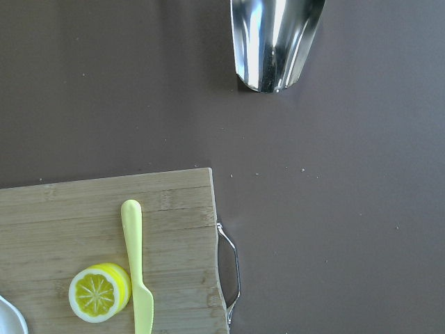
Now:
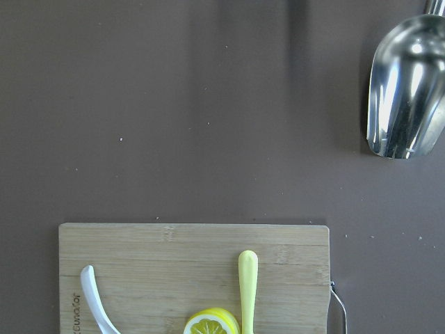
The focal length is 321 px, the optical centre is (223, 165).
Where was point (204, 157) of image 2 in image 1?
[82, 111]
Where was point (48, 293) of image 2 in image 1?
out of view
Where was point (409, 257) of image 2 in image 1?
[294, 191]
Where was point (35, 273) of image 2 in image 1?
out of view
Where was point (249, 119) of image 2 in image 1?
[125, 66]
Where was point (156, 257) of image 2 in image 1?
[39, 219]
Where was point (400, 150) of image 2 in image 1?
[272, 82]
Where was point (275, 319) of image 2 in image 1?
[165, 266]
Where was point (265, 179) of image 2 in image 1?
[146, 127]
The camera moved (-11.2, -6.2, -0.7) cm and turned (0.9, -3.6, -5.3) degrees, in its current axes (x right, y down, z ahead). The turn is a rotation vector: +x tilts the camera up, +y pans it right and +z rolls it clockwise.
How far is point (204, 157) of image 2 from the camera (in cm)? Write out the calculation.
Match in image 1: (82, 111)
Lens distortion: small
Corrected for the turn = (82, 111) rotated by (-0.9, 3.6, 5.3) degrees = (111, 106)
Parallax in x = 111 − 204 = -93 px
Pixels from centre = 111 − 223 = -112 px
Depth = (focal length × move right − pixels from centre × move ahead) ÷ parallax = (321 × (-11.2) − (-112) × (-0.7)) ÷ (-93) = (-3595.2 − 78.4) ÷ (-93) = -3673.6 ÷ (-93) = 39.5 cm
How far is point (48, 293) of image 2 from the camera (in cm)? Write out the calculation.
Match in image 1: out of view, so can't triangulate
Estimated depth ≈ 42.1 cm
